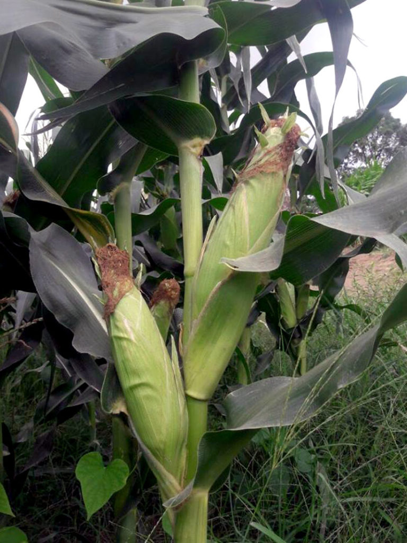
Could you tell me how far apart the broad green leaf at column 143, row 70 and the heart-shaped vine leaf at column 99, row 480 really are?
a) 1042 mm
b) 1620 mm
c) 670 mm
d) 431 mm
d
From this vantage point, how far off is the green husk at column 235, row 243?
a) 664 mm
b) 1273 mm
a
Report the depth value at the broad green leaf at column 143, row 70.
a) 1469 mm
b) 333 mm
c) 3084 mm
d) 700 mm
d
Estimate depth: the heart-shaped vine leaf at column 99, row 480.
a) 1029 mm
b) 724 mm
b
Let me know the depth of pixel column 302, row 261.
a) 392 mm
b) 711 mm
b
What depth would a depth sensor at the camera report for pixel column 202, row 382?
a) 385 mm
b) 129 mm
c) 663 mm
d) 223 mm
c
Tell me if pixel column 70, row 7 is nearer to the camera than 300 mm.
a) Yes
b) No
b
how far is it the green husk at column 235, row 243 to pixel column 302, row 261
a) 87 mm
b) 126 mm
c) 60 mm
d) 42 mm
a
